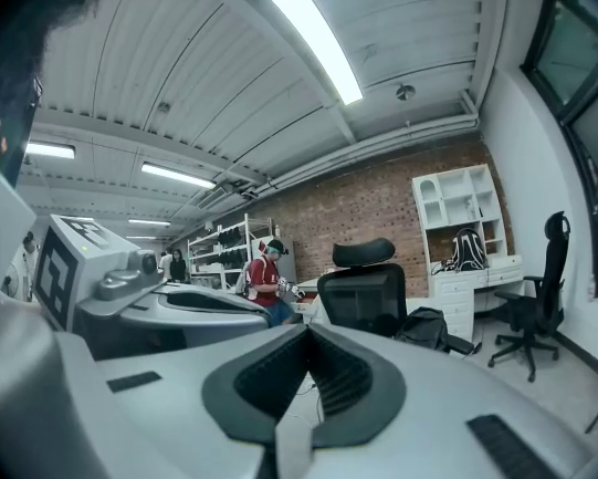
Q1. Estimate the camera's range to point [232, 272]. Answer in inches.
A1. 125.2 in

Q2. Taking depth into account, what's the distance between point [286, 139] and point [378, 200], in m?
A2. 1.624 m

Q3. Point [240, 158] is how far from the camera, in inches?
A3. 100.5 in

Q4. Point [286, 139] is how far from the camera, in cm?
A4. 228.0 cm

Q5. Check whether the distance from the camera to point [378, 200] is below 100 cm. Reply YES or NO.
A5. NO

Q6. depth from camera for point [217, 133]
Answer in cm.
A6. 191.7 cm

